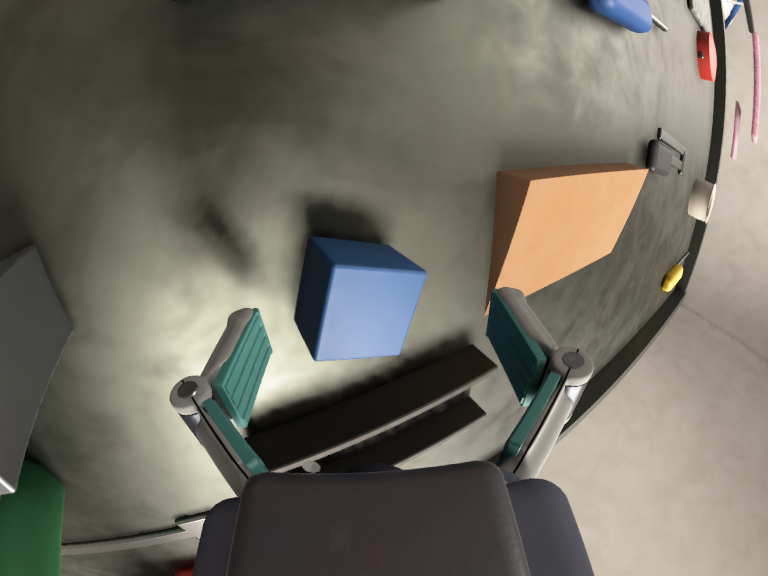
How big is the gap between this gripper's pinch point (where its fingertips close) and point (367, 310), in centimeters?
1.4

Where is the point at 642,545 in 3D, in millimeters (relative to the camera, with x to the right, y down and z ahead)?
(2054, 2046, 1397)

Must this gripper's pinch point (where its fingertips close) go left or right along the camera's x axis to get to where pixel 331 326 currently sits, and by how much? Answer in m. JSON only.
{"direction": "left", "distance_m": 0.020}

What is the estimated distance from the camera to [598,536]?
1614mm

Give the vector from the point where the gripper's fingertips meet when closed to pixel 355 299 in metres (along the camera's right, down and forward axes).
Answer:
(-0.009, -0.009, 0.007)

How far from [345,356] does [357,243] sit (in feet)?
0.193

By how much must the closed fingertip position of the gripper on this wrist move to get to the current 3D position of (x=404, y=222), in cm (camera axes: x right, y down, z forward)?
(1.5, -5.2, 5.0)

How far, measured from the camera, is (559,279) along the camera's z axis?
11.97 inches

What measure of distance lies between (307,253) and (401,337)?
6.4 cm

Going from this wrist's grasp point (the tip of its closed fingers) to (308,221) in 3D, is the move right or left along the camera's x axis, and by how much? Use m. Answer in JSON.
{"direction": "left", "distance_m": 0.035}

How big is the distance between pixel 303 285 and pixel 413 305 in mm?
57

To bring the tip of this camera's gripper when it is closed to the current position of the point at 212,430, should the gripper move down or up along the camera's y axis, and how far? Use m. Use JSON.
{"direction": "down", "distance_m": 0.026}

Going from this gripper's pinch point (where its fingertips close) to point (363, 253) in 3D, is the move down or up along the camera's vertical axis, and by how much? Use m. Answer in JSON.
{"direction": "up", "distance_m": 0.031}

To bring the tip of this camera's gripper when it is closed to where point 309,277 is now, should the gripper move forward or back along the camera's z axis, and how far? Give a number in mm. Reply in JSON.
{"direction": "forward", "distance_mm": 19}

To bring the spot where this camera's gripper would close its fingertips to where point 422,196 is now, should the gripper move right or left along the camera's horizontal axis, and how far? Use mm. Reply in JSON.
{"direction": "right", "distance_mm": 26}

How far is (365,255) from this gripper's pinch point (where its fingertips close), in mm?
35

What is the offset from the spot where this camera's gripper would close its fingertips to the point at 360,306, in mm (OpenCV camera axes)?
(-7, -6, 10)

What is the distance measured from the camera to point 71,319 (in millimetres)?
112

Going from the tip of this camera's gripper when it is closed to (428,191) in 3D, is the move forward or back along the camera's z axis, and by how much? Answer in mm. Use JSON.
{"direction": "forward", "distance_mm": 48}

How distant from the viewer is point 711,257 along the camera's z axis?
3197 mm
